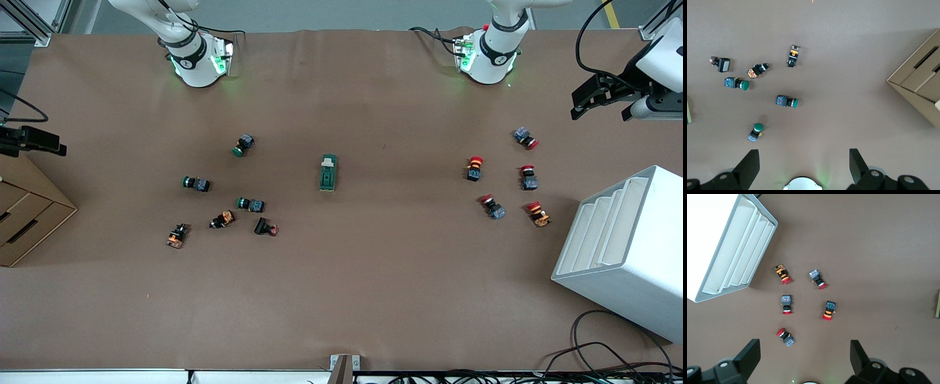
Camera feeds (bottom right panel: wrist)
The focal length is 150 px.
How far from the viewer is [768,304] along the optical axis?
2.124 feet

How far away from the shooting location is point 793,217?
23.26 inches

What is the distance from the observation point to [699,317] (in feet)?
2.171

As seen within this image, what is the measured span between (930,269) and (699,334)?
3.338 ft

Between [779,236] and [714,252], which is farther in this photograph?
[779,236]

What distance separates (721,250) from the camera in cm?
34.6

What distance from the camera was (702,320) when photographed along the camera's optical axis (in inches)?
26.14

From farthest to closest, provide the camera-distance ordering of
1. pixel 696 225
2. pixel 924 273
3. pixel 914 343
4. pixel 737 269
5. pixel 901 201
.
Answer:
pixel 914 343 > pixel 924 273 > pixel 901 201 > pixel 737 269 > pixel 696 225

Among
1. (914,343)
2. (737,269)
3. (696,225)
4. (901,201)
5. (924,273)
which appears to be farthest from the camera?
(914,343)

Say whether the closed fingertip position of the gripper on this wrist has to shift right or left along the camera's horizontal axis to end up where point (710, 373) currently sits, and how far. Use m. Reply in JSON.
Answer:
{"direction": "left", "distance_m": 0.061}

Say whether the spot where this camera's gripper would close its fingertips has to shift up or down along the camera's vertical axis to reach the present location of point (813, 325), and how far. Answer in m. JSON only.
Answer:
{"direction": "down", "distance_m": 0.089}

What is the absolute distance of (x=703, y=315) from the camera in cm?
66.0

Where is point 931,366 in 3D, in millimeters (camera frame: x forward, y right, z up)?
(682, 523, -340)

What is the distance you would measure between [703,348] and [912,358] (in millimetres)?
937

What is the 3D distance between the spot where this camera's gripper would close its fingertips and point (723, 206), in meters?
0.331

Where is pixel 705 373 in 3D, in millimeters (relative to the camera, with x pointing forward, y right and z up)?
(105, -76, -57)

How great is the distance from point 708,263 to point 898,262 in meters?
0.637

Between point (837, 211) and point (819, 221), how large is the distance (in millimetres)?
77

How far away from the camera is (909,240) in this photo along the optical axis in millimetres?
598

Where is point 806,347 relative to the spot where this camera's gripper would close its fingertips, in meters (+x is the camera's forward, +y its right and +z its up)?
(0.512, -0.026, -0.188)

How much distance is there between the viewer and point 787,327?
66.3 centimetres

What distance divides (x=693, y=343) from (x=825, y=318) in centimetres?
59.9

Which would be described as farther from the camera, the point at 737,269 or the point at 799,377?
the point at 799,377

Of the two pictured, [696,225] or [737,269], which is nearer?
[696,225]

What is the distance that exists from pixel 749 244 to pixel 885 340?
2.151 ft

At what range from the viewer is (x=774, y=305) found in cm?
64.8

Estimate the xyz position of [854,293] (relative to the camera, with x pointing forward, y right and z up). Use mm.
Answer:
(635, 166, -10)
